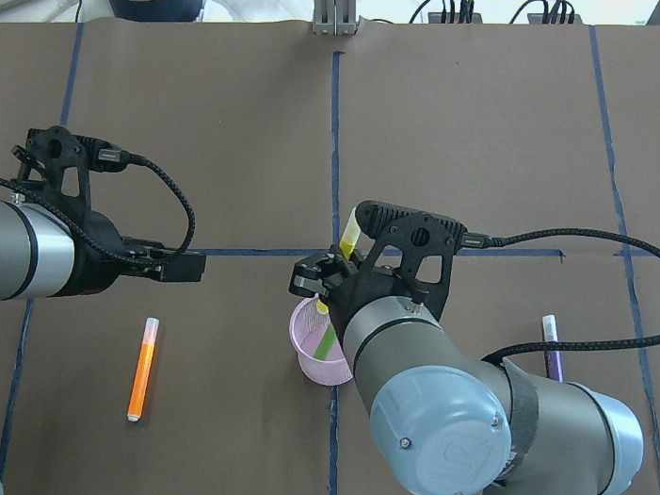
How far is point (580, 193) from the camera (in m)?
0.935
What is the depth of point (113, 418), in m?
0.818
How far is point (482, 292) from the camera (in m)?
0.877
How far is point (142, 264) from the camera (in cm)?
58.9
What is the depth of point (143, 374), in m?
0.824
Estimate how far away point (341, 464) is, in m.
0.795
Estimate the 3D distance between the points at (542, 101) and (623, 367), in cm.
42.1
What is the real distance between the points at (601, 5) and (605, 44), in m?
0.233
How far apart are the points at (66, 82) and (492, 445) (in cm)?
90.2
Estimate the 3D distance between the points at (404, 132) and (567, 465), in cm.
65.6
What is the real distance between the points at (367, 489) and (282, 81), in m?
0.616
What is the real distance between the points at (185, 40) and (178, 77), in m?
0.074
